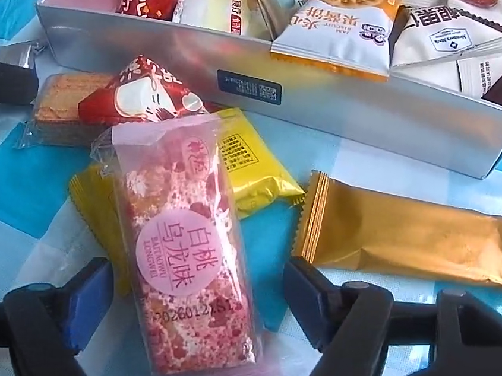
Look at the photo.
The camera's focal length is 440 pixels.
[request] Which is the more distant of the flat wrapper and the box?
[reply] I think the box.
[request] What's the actual width across the long bar packet? Report lengths in cm.
[reply] Roughly 3.7 cm.
[request] how big is the long bar packet lengthwise
Report lengths in cm.
[reply] It's about 8.7 cm long.
[request] Kindly provide the distance between the long bar packet @ [186, 253] and the box @ [319, 93]. Report lengths in cm.
[reply] 9.9 cm
